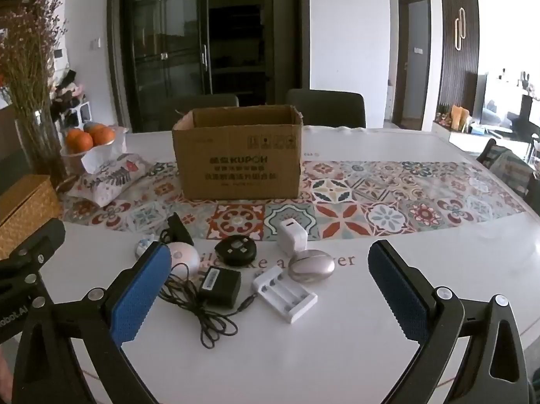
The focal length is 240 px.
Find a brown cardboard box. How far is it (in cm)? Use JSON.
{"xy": [233, 153], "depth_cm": 41.1}
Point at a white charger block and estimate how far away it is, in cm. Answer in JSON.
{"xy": [292, 235], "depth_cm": 31.5}
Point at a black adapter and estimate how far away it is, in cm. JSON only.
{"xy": [221, 284], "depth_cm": 26.0}
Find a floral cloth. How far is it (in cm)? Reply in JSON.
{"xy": [346, 198], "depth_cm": 46.4}
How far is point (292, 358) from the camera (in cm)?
20.0
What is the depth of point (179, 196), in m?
0.480
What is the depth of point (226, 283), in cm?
26.2
